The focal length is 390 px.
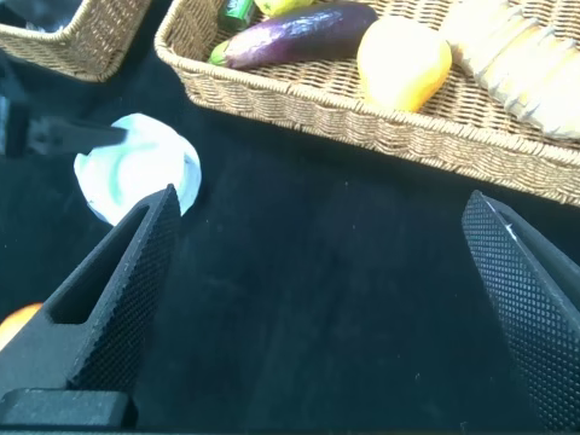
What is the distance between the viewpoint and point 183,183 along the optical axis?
1.101ft

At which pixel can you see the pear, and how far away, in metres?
(404, 63), 0.299 metres

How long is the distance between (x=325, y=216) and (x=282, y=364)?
126 millimetres

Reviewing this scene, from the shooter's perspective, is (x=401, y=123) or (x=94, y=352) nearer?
(x=94, y=352)

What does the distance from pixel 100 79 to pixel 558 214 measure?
1.479 ft

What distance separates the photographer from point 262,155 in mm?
364

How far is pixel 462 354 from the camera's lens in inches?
11.39

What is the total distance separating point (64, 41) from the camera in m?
0.366

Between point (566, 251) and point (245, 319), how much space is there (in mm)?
258

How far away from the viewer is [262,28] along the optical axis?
1.148ft

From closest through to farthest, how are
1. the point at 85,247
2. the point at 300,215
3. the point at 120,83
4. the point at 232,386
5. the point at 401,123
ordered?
the point at 401,123 → the point at 232,386 → the point at 300,215 → the point at 85,247 → the point at 120,83

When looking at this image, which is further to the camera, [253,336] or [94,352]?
[253,336]

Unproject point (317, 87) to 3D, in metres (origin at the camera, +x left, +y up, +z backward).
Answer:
(-0.026, 0.122, -0.370)

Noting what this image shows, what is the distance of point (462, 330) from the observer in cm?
29.4

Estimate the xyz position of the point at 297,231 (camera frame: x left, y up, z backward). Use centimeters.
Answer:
(-0.7, -1.2, -33.8)

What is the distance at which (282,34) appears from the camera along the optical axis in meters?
0.344

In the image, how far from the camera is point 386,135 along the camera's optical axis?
31.6 cm

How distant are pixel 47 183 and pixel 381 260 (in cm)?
33.7
